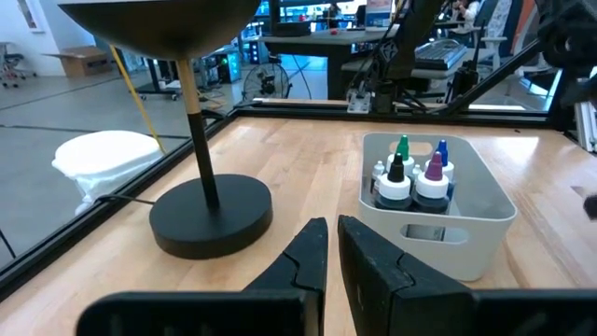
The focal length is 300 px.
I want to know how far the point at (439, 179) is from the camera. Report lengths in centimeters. around 26.9 cm
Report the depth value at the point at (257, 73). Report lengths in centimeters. around 345.0 cm
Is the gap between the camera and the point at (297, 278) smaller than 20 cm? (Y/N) Y
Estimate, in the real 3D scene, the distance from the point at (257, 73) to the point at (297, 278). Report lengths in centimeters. around 360.7 cm
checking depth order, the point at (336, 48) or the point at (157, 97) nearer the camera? the point at (336, 48)
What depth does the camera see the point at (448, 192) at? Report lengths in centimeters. around 29.1 cm
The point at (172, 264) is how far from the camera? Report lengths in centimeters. around 33.0 cm
